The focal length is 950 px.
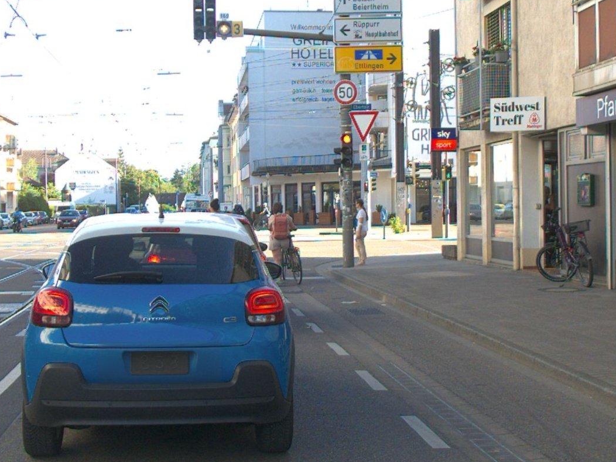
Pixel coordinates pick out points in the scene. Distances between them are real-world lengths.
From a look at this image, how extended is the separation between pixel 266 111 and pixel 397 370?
215 feet

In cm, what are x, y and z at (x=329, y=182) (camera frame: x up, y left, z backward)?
(346, -160, -7027)

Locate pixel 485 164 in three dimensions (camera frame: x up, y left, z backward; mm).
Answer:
(1424, -3987, -21498)

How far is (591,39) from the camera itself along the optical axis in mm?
14466

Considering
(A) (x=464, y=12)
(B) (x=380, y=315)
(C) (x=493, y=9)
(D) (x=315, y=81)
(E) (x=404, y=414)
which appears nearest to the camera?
(E) (x=404, y=414)

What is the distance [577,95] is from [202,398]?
11132 mm

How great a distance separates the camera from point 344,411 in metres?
7.30

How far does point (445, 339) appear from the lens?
37.0 ft

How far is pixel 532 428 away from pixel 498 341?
3.59 m

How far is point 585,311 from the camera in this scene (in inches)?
484

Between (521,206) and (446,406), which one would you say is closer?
(446,406)

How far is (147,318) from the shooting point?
18.2ft

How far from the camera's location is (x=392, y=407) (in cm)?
758

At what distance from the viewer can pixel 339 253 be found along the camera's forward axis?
30.1m

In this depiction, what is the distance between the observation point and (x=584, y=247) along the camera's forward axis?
15.5 meters

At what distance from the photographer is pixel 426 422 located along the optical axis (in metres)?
7.05

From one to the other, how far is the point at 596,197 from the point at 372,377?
845cm

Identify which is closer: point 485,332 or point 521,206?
point 485,332

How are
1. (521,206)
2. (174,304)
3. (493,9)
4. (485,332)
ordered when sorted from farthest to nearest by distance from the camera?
(493,9) → (521,206) → (485,332) → (174,304)

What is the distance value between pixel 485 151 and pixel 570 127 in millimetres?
4644

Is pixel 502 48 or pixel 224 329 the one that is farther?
pixel 502 48

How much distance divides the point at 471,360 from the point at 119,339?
5.07 meters

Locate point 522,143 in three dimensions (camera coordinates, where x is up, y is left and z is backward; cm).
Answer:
(167, -428, -1911)
